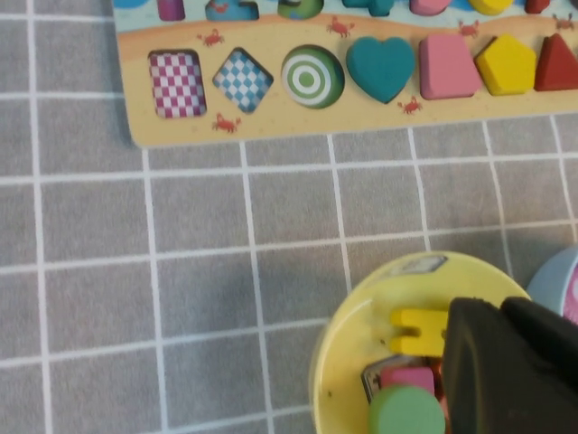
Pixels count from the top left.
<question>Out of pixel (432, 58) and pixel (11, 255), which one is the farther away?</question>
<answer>Pixel (432, 58).</answer>
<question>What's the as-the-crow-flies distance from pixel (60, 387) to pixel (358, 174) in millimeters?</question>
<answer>About 174 mm.</answer>
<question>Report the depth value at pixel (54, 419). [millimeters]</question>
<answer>About 235 mm.</answer>
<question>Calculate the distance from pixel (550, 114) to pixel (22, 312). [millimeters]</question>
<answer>About 304 mm.</answer>
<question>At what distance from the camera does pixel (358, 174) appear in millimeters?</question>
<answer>About 292 mm.</answer>
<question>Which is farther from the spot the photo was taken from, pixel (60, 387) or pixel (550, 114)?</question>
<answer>Pixel (550, 114).</answer>
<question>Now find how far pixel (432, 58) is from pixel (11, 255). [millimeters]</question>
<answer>About 232 mm.</answer>
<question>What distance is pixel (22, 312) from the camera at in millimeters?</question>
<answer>About 239 mm.</answer>
